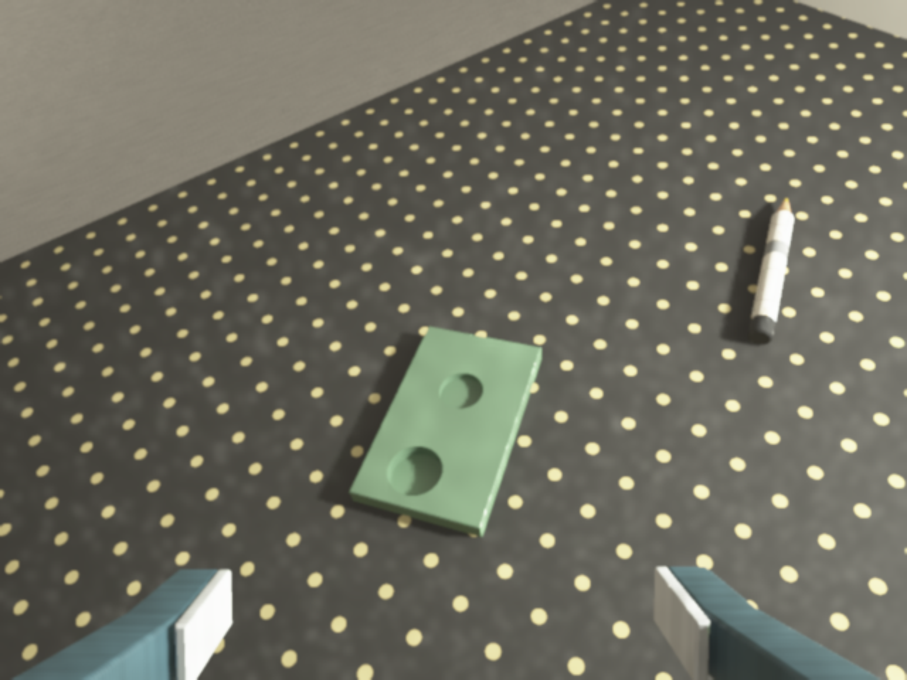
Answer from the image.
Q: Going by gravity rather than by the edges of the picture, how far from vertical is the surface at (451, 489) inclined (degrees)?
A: 90
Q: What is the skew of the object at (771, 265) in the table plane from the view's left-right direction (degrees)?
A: 67
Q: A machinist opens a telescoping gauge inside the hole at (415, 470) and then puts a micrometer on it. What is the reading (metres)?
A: 0.029
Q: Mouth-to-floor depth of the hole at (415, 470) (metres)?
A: 0.009
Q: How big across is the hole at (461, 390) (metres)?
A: 0.025
